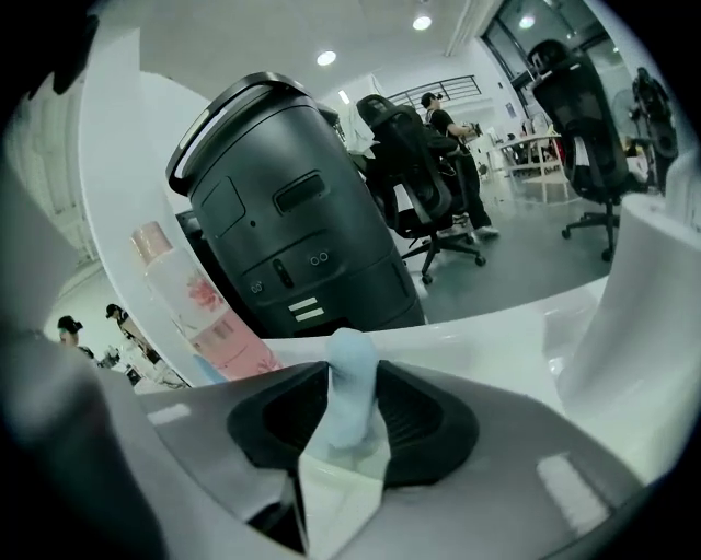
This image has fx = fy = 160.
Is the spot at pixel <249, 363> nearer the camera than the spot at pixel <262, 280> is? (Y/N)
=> Y
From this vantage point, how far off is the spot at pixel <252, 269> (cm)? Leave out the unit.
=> 43.4
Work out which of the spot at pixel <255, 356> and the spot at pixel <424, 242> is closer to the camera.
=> spot at pixel <255, 356>
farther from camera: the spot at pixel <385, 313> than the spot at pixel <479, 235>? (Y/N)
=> N
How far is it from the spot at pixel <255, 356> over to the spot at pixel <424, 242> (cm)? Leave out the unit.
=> 132.7
